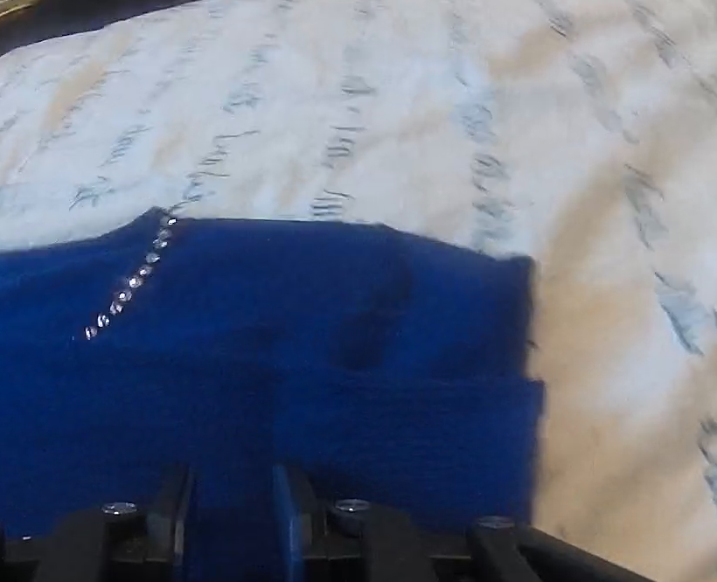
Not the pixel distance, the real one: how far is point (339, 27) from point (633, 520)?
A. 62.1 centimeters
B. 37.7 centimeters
B. 37.7 centimeters
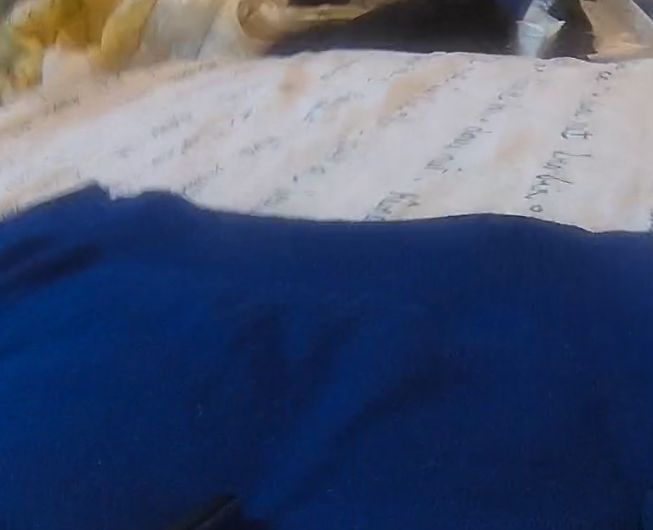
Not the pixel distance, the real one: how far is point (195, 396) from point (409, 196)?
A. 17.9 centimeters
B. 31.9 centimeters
A. 17.9 centimeters
